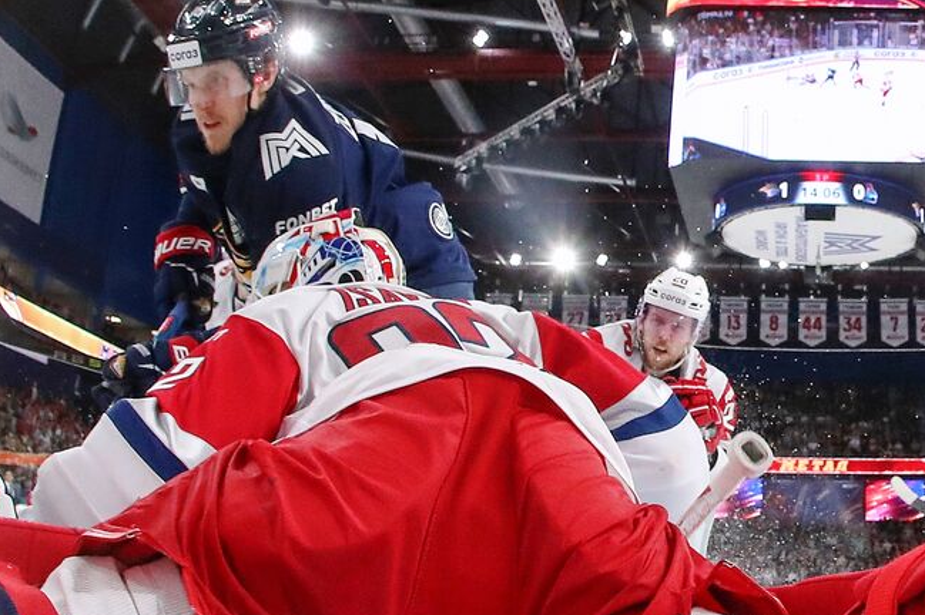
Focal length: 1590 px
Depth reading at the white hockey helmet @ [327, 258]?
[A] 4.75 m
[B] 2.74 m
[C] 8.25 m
B
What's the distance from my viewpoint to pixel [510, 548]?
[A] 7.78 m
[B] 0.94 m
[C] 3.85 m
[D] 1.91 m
D
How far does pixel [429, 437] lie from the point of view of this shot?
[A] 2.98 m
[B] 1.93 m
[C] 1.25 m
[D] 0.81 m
B
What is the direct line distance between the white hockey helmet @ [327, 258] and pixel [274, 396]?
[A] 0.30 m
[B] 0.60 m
B
